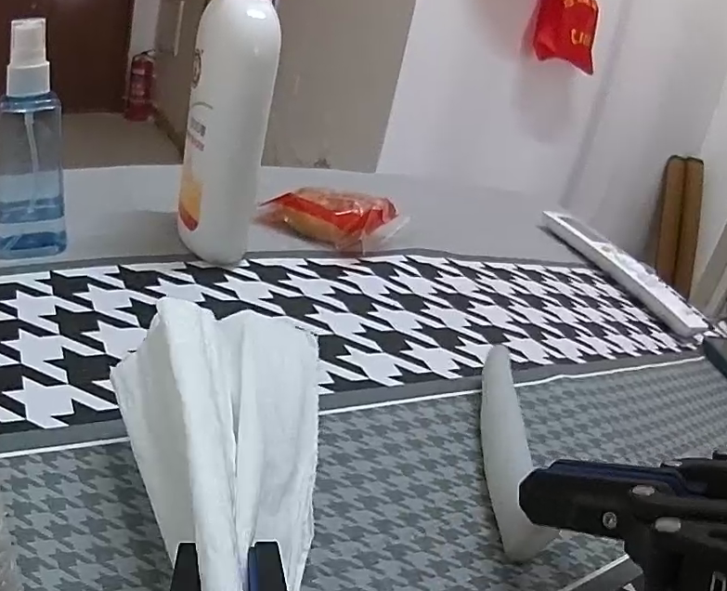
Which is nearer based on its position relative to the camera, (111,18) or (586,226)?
(586,226)

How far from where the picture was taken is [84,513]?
0.485ft

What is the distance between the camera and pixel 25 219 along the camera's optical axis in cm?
25.9

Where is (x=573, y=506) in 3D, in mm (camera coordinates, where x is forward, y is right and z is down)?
(162, 68, 61)

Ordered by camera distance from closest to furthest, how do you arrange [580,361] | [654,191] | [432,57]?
[580,361], [432,57], [654,191]

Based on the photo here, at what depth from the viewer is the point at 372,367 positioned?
0.259 m

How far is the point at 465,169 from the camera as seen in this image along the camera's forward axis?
157.6 centimetres

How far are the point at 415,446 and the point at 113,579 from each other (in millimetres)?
126

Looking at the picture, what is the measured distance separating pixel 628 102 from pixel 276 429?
2004mm

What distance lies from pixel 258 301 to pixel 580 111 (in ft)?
5.549

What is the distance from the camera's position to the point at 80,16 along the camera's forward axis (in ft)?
9.696

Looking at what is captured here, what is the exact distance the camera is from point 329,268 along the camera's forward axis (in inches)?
13.11

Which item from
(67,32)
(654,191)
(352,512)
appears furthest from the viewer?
(67,32)

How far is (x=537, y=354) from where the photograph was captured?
12.49 inches

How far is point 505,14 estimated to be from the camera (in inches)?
53.70

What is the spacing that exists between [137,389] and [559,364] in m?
0.244

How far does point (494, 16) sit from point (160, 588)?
1.526 metres

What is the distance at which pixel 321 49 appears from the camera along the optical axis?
162.6 cm

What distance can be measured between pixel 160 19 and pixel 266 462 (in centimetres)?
369.5

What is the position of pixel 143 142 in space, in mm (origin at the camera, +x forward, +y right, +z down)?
(2911, -1151, -880)

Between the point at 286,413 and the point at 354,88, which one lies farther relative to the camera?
the point at 354,88

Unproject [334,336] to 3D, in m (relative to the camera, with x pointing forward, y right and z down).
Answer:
(0.271, -0.014, 0.020)
